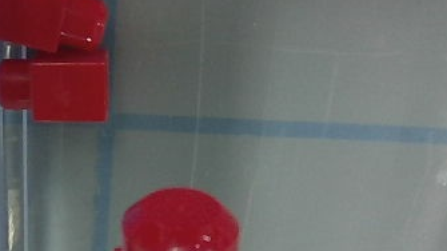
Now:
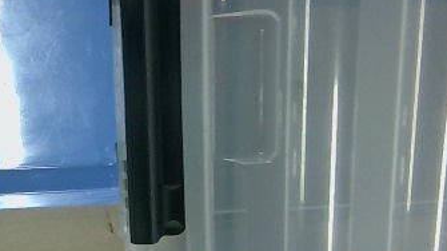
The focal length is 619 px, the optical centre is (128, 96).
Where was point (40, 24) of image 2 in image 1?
out of view
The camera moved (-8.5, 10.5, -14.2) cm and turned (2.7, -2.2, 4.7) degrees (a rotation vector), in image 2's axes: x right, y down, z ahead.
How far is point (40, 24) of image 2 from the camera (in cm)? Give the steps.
Same point in image 1: out of view, so can't triangulate
Depth by eye: about 49.7 cm
